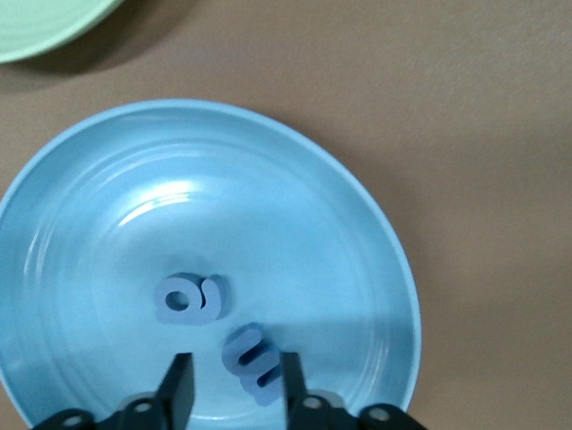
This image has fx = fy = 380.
Is the arm lined up on the blue plate located at (x=269, y=193), give or take 4 centimetres? Return JSON. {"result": false}
Give the straight-line distance between the mint green plate located at (x=16, y=21) and the tool tip. (Unit: cm) Return JSON. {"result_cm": 18.5}
Report the distance the blue letter lies ahead of the fingertips along the gripper's heading. (Unit: cm) Return JSON. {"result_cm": 1.9}
